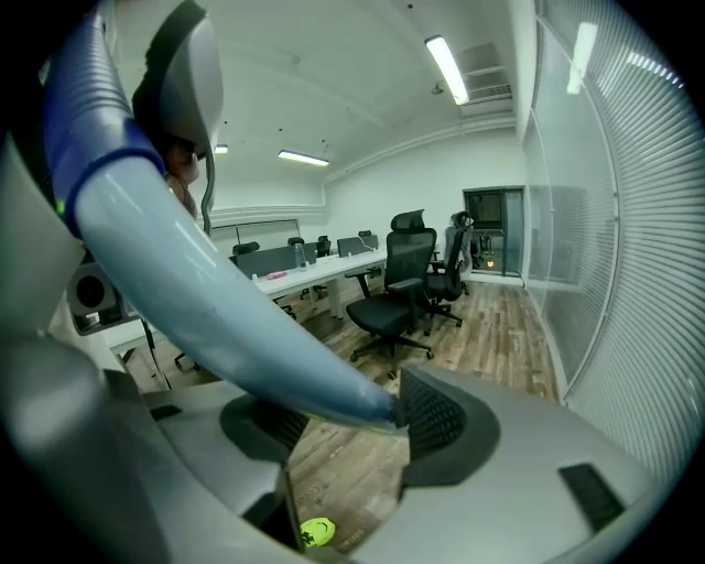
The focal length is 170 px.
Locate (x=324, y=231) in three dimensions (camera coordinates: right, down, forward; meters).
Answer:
(-1.069, -1.708, 5.340)

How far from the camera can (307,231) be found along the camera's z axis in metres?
5.021

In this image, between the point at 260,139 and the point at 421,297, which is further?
the point at 260,139

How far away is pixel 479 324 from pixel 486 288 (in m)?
1.407

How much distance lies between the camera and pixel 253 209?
11.458 ft

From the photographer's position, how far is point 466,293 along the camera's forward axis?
245.3 centimetres

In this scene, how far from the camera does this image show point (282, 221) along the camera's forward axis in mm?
4551

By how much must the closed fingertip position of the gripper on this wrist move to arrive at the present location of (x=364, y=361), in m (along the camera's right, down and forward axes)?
(0.072, 0.637, 1.273)

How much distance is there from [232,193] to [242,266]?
3.138 m

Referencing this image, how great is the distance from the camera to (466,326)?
5.354 feet

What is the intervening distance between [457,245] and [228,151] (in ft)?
15.094

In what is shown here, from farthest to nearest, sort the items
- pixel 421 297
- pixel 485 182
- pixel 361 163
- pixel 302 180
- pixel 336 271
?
pixel 302 180 → pixel 361 163 → pixel 485 182 → pixel 336 271 → pixel 421 297

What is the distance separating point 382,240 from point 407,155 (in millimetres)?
2074

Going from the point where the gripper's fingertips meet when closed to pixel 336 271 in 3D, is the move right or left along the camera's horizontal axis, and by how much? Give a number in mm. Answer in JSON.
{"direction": "left", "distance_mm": 162}

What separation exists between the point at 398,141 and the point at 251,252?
3655mm

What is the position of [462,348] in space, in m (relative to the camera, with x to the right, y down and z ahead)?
(0.970, 0.602, 1.327)

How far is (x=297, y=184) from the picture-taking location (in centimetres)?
412.5

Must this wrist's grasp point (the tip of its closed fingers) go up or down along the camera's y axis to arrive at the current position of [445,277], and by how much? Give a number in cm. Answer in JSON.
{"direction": "up", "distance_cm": 11.2}

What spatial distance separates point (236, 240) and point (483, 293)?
5.547 meters

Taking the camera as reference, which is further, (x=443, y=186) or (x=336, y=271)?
(x=443, y=186)

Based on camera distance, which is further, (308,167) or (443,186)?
(308,167)

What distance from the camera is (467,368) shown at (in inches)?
43.14

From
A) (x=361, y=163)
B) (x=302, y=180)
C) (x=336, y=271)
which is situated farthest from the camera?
(x=302, y=180)

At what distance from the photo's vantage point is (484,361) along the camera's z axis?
110.8cm

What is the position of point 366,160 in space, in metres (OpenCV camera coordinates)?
(0.231, -2.956, 3.466)

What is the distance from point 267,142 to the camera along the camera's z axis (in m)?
2.718

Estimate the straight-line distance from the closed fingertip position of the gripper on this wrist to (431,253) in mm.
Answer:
1204
